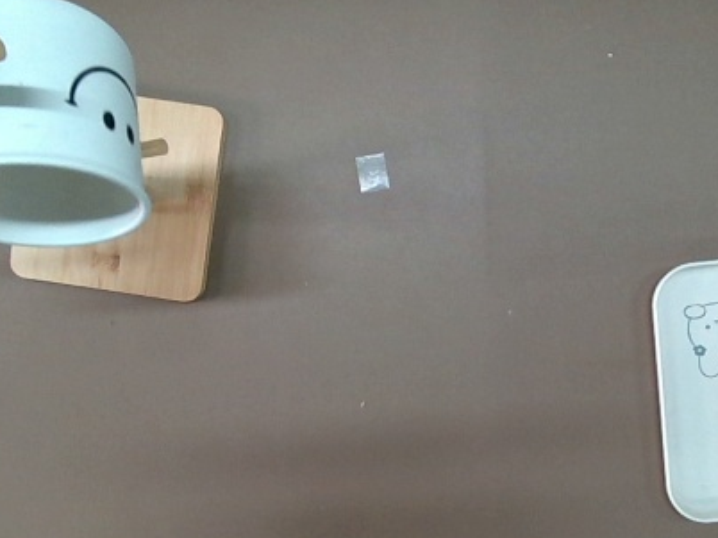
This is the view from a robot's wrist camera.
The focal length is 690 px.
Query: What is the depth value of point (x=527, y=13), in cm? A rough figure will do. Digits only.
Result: 57
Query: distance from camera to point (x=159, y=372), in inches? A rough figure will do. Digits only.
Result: 23
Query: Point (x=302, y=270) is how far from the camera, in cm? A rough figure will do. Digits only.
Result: 58
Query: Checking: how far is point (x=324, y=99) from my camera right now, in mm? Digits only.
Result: 581
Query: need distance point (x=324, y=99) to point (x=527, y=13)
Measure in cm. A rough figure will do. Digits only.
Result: 18
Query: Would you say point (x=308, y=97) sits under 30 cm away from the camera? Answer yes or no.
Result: no
